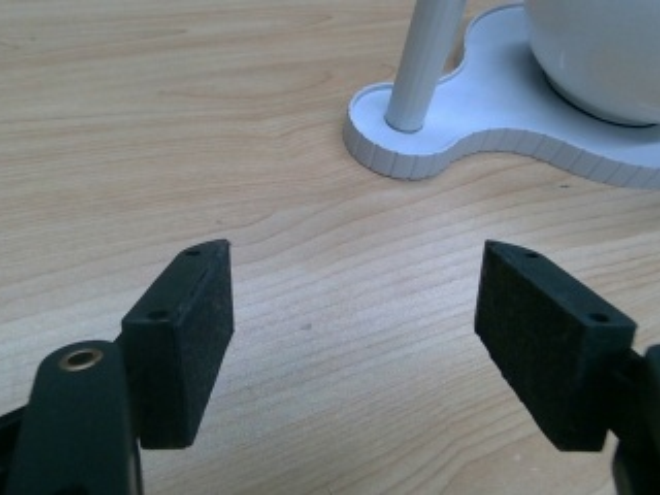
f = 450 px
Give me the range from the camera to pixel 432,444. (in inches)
6.1 in.
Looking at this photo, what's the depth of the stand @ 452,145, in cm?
22.1 cm.
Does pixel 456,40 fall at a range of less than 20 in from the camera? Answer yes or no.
Yes.
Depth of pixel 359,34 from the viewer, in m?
0.296 m.
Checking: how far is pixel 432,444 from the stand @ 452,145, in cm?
13.8 cm.
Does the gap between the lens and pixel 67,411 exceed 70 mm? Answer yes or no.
No.
